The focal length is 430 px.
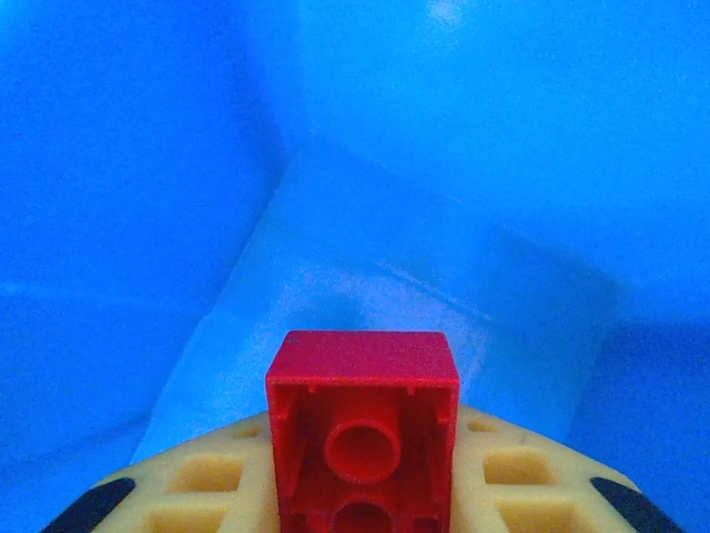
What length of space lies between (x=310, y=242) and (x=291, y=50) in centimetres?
6.1

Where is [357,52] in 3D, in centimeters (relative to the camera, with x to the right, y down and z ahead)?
(0.0, -5.0, 10.0)

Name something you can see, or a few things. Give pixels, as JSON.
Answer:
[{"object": "red brick", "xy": [363, 428]}]

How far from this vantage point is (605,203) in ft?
0.367

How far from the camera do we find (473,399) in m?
0.143

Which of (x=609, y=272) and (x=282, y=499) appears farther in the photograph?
(x=609, y=272)

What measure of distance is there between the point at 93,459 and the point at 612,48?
0.472 ft

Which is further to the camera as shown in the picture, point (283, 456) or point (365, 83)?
point (365, 83)

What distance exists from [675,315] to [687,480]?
4.7 centimetres

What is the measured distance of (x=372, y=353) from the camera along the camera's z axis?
7.3cm

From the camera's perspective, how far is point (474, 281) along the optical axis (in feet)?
0.485

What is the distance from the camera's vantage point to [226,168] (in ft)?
0.340

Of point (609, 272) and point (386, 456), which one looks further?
point (609, 272)

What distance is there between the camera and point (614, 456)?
0.399 feet

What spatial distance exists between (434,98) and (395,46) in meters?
0.017

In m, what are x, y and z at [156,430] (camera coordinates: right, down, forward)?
(-0.063, 0.051, 0.136)

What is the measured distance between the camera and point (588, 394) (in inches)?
5.61

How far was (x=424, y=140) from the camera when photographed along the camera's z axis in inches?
4.88
